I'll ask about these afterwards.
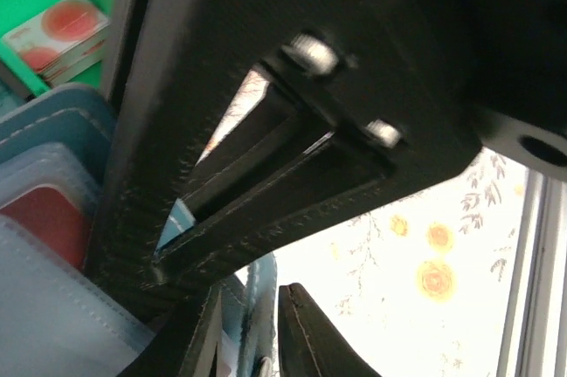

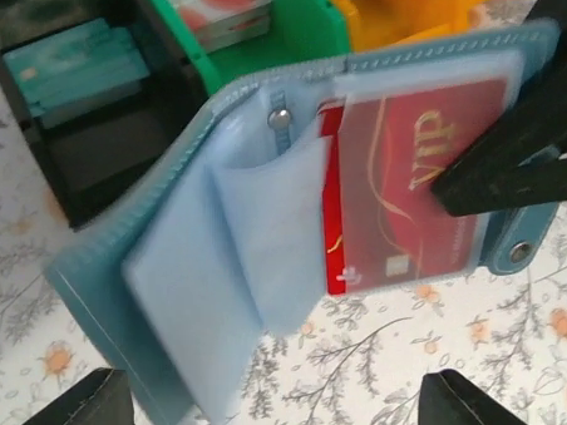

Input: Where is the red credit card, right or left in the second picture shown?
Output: right
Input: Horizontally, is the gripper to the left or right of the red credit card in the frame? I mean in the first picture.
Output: right
